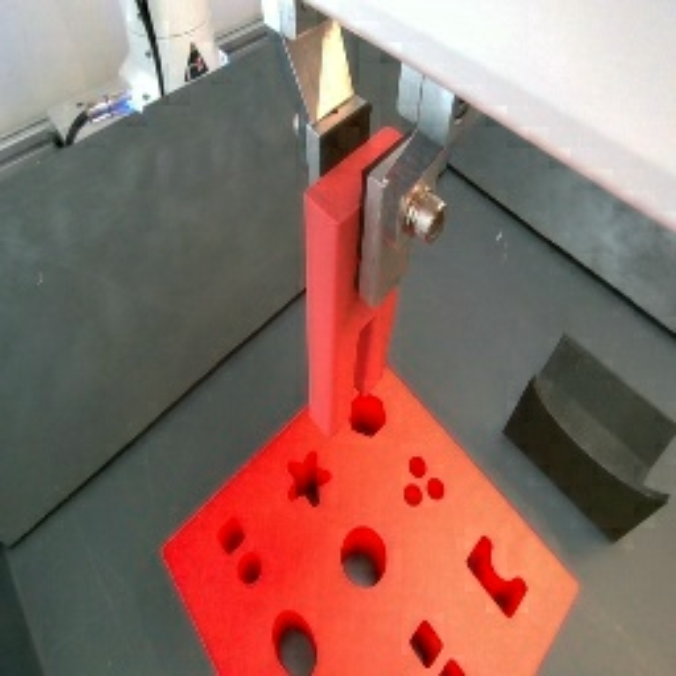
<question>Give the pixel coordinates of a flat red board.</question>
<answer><275, 529></answer>
